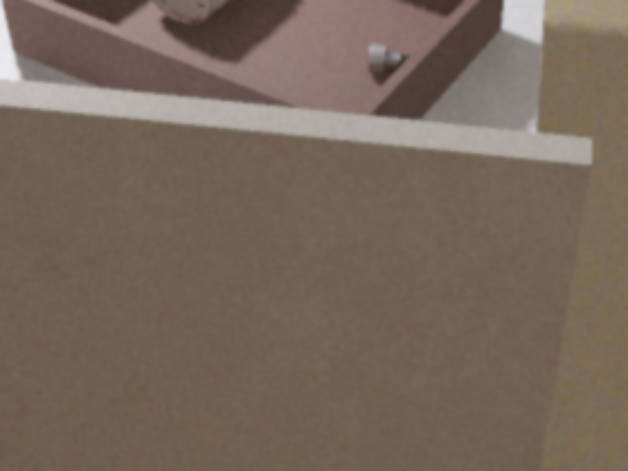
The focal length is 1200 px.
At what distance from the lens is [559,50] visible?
2.399 meters

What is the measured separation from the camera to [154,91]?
1150 mm

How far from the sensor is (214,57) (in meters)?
1.221

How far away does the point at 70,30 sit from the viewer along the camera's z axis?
3.814 ft

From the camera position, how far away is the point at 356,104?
45.82 inches
